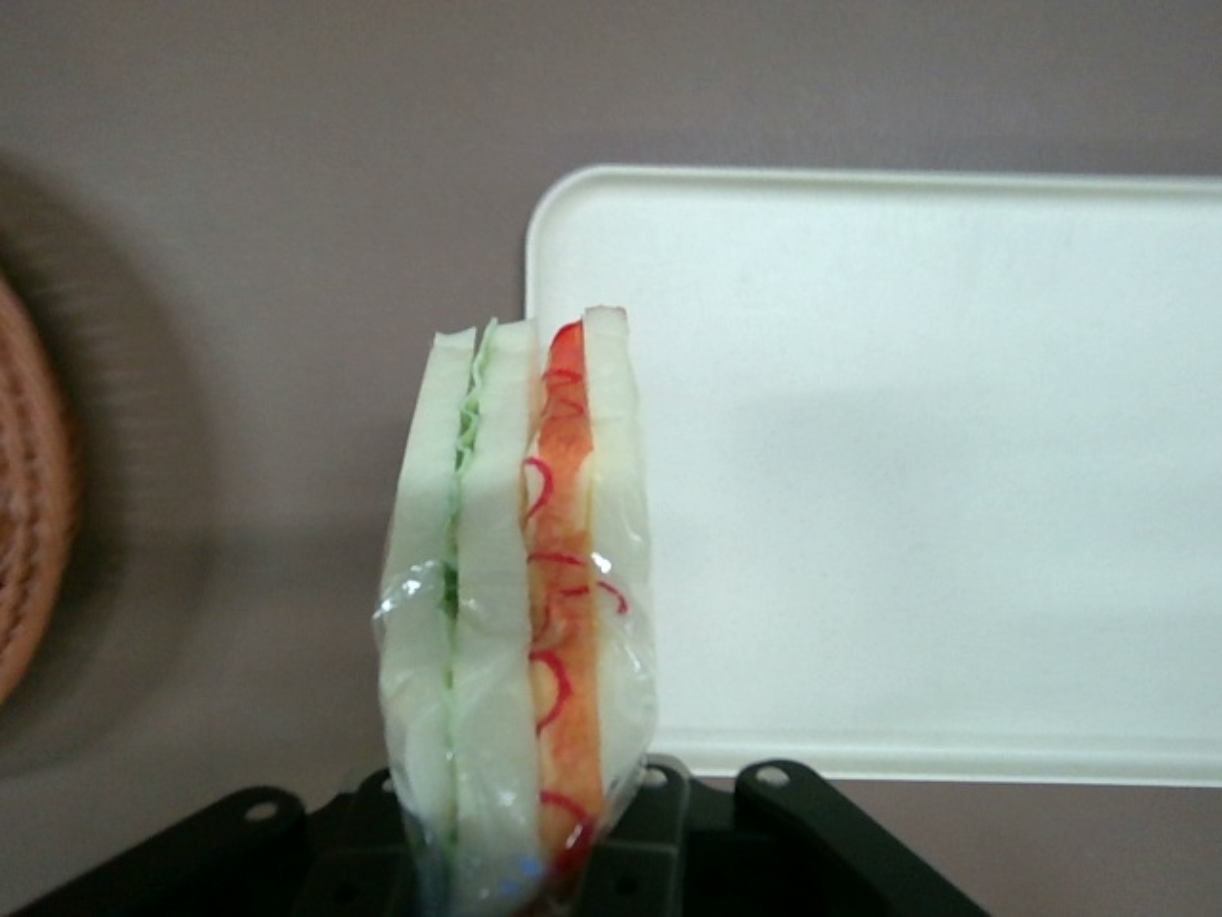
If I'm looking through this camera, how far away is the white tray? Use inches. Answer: About 13.1 in from the camera.
